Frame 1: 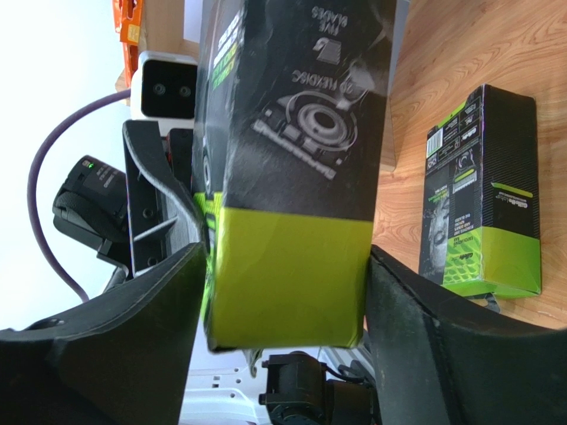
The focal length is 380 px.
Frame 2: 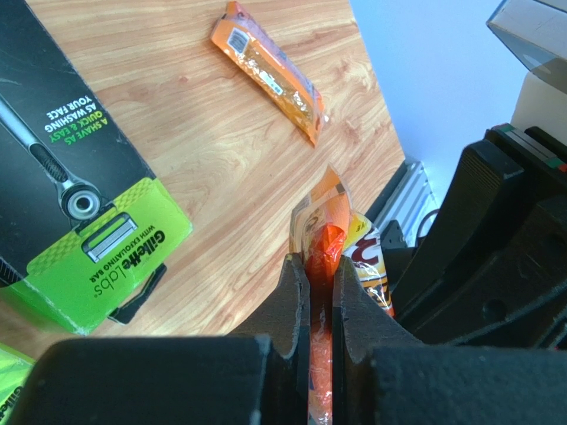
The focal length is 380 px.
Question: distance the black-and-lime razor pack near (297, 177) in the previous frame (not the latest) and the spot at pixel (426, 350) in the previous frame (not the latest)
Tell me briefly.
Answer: Roughly 62 mm in a straight line.

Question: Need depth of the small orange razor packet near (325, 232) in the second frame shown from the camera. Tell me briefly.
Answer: Around 123 mm.

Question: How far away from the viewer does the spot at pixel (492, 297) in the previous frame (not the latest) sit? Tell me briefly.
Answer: Looks like 310 mm.

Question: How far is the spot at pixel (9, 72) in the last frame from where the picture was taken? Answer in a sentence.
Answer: It's about 213 mm away.

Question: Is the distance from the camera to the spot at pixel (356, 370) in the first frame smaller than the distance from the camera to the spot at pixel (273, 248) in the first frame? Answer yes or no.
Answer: No

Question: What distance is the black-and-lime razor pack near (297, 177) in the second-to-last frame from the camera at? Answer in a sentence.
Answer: It's 119 mm away.

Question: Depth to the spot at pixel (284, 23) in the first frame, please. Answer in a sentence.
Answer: That's 117 mm.

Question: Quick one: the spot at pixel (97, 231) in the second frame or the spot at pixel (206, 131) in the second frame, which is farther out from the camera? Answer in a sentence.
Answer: It's the spot at pixel (206, 131) in the second frame.

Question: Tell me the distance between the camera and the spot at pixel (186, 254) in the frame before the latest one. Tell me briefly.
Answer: Depth: 133 mm.

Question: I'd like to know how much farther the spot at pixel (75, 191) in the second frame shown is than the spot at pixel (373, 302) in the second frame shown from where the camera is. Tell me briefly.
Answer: Looks like 133 mm.

